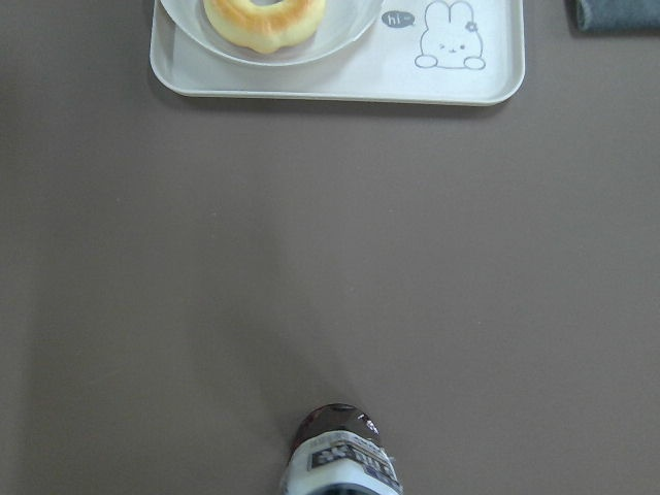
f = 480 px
dist the spot at pixel 245,340 to the spot at pixel 537,338?
[A] 0.119 m
[B] 0.225 m
B

how far away is the spot at pixel 569,309 from the camera in this shot
[A] 0.376 m
[B] 1.209 m
[C] 0.674 m
A

Is the spot at pixel 430,80 more than 0.3 m from where the picture was taken?
[A] No
[B] Yes
B

Where along the depth axis is the spot at pixel 245,340, counting from the camera?
[A] 0.364 m
[B] 0.537 m
[C] 0.247 m
A

